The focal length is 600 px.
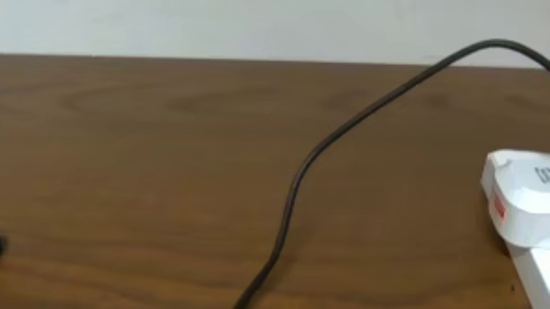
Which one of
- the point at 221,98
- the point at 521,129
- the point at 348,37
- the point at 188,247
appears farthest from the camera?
the point at 348,37

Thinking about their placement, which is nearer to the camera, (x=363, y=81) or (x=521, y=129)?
(x=521, y=129)

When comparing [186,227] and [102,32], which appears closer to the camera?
[186,227]

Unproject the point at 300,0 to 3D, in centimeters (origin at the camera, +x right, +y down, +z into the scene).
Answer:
(2.5, -15.3, 59.3)

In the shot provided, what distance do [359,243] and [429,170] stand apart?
104 mm

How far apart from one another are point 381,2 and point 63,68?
1.084 ft

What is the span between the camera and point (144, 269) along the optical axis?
35.8 centimetres

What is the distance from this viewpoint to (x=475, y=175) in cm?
44.3

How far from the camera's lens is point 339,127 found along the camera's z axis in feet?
1.656

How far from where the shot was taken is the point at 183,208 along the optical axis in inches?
16.09

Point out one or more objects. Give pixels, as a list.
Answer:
- cable [269, 262]

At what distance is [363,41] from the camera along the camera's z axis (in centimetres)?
61.0

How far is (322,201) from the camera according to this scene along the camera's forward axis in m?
0.417

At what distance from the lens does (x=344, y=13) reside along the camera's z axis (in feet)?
1.959

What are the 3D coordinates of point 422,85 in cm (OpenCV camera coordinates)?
(14.1, -6.6, 57.4)

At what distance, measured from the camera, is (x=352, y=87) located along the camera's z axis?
572mm

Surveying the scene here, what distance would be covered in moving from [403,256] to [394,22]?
0.304 m

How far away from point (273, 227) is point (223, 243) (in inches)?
1.41
